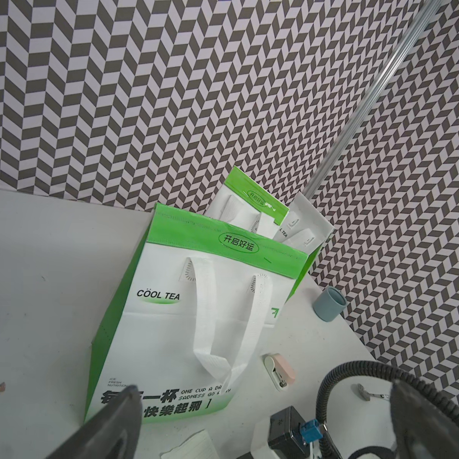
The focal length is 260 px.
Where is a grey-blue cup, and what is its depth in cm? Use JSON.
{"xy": [329, 303], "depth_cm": 70.6}
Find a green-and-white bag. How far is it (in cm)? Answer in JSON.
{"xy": [209, 278], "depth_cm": 27.1}
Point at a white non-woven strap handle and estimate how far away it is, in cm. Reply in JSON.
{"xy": [225, 371], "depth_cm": 30.4}
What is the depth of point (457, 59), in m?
0.68
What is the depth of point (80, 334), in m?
0.38
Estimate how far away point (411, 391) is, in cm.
8.5
